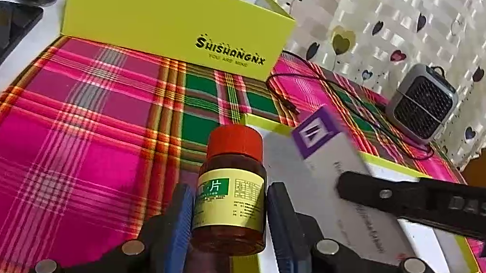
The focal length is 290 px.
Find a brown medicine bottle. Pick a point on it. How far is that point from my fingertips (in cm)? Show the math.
Where the fingertips would meet: pixel (229, 190), depth: about 13.1 cm
Brown medicine bottle: pixel (228, 211), depth: about 10.8 cm
Forward = object depth - fingertip depth = 10.8 - 13.1 = -2.3 cm
Right of the fingertips: about 0.0 cm
Down from the fingertips: about 0.2 cm
Total distance = sqrt(forward^2 + right^2 + down^2) = sqrt((-2.3)^2 + 0.0^2 + 0.2^2) = 2.3 cm
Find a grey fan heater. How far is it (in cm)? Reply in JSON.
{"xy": [423, 103], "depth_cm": 46.2}
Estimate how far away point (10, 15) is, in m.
0.268
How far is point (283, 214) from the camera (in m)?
0.096
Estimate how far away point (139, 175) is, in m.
0.198
